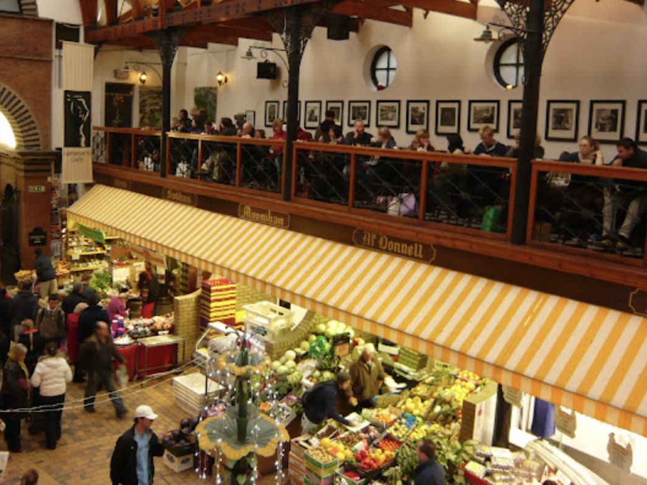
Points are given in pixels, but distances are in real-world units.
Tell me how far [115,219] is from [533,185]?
1014 cm

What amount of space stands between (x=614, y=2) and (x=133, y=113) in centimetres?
1377

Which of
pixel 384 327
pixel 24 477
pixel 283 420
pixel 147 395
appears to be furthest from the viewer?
pixel 147 395

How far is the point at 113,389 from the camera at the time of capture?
1175 cm

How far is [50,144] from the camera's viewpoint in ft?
58.6

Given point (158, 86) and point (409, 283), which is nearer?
point (409, 283)

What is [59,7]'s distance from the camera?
17.6m

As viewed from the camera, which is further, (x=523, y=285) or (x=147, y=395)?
(x=147, y=395)

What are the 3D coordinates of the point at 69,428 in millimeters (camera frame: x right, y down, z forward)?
(-4165, 3044, 11351)

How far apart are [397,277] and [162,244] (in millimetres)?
5640

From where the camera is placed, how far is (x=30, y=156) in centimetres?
1746

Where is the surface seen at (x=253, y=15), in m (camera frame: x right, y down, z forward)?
(-1.21, -3.92, 12.07)

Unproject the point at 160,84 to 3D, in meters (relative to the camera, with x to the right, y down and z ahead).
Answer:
(-4.85, -4.69, 20.63)

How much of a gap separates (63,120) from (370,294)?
1036 centimetres

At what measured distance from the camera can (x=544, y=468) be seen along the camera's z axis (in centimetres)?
895

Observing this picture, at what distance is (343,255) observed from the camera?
1016 centimetres

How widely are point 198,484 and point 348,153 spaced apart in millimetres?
5223

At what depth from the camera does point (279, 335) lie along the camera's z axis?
12.6 meters

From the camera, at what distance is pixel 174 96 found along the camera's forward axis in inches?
840

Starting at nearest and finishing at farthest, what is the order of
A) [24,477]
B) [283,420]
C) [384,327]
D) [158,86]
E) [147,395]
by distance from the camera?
[24,477]
[384,327]
[283,420]
[147,395]
[158,86]

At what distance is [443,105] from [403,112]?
3.47ft

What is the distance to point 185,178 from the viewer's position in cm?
1424

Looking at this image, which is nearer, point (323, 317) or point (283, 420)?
point (283, 420)
